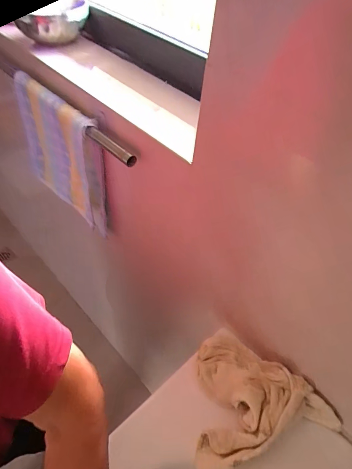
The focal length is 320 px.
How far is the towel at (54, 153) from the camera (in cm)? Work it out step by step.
Endpoints: (16, 72), (105, 235)
Real span ≈ 34.8 cm
Apparent span = sqrt((105 - 16)^2 + (235 - 72)^2) = 186 px
Distance = focal length * real span / apparent span = 320 * 34.8 / 186 = 59.9 cm
